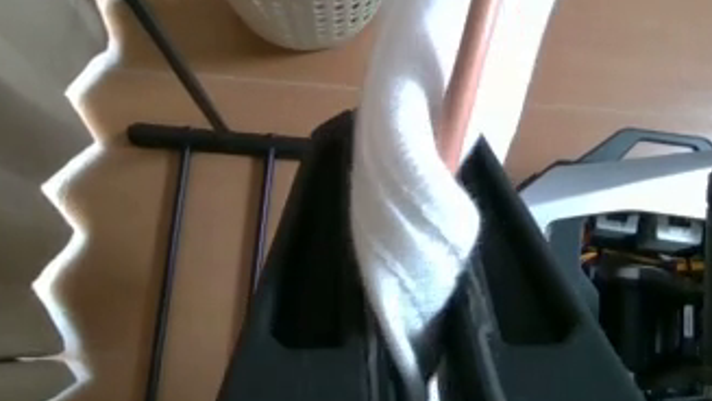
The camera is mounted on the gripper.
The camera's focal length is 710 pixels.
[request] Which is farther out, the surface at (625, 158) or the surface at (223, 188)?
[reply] the surface at (223, 188)
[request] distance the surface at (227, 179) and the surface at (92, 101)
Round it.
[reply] 0.3 m
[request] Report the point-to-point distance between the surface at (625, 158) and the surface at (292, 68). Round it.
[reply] 0.7 m
